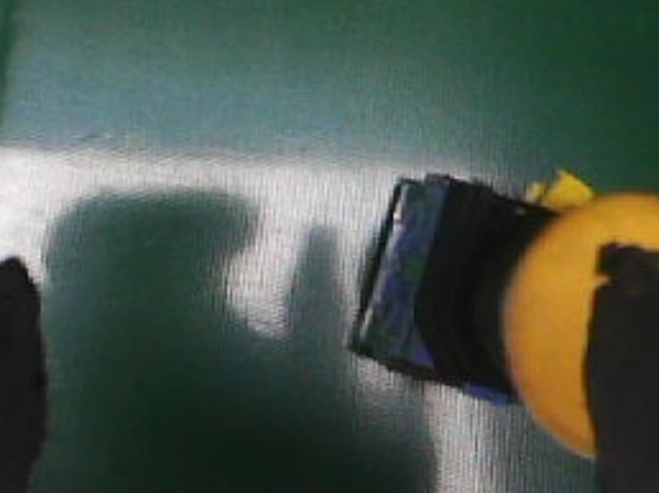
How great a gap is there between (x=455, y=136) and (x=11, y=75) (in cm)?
9.0

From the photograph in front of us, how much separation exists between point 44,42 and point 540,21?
0.333 ft

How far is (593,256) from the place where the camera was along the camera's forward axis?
161mm

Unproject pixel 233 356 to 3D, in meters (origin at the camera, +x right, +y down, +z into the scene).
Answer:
(-0.019, 0.021, 0.252)

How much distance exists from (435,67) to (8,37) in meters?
0.086

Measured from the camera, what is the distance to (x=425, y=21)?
0.256 m

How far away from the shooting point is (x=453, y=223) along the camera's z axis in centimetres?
21.9

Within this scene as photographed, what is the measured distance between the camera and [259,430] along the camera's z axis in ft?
0.829

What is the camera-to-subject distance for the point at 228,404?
9.92 inches

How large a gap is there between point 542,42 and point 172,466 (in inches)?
4.41

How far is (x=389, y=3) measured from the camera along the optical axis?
25.5 cm

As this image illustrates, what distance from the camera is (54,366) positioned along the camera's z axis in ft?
0.814

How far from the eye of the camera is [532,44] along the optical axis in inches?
10.16

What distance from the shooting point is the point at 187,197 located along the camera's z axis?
0.823 ft

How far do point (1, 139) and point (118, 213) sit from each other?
0.027m

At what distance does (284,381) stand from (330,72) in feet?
0.203

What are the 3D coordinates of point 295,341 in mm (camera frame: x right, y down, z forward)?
(-7, 18, 253)

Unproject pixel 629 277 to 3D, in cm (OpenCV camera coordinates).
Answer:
(2.6, 0.3, 11.2)
